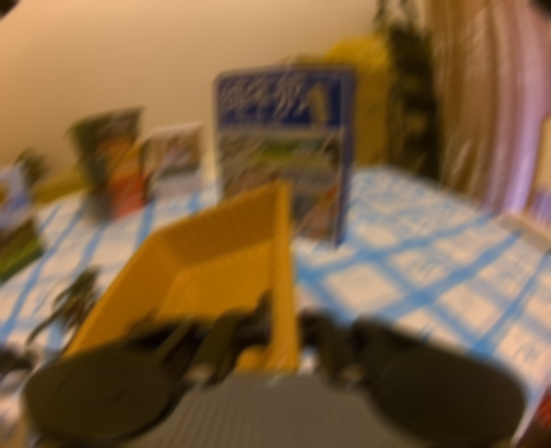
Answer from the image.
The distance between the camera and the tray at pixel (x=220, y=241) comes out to 31.6cm.
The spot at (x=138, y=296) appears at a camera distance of 24.2cm.
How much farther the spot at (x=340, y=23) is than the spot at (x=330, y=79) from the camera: 75.6cm.
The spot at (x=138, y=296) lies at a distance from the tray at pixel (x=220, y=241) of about 12.2cm.
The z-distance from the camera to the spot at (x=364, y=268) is 35.3cm.
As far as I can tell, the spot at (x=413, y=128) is 131.8cm from the camera.
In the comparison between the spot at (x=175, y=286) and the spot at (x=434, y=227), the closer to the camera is the spot at (x=175, y=286).
